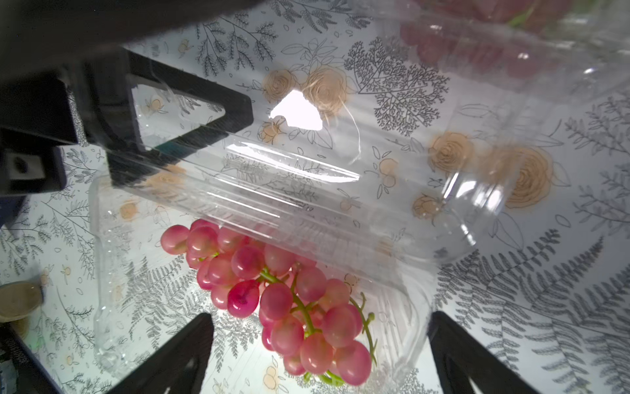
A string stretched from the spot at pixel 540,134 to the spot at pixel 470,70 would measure 60 mm.
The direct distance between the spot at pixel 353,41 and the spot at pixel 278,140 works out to 96 mm.
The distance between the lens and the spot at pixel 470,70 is 155 mm.
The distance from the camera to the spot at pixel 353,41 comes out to 179 mm.
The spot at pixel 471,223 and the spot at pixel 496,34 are 123 mm apart.
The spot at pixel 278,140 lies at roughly 191 mm from the camera.
